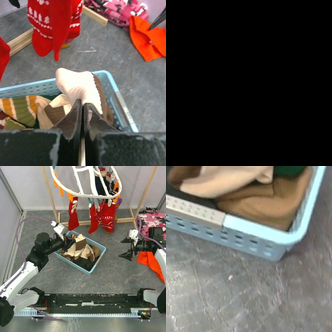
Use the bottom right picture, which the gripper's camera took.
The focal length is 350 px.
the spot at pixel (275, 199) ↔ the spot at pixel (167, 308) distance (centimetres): 15.0
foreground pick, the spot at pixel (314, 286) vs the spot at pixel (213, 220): spot at pixel (213, 220)
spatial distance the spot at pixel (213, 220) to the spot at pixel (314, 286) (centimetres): 13.6
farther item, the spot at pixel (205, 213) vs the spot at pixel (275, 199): spot at pixel (275, 199)
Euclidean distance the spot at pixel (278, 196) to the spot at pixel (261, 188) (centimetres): 2.0
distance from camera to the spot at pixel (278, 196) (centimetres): 35.9
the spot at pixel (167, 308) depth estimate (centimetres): 33.4
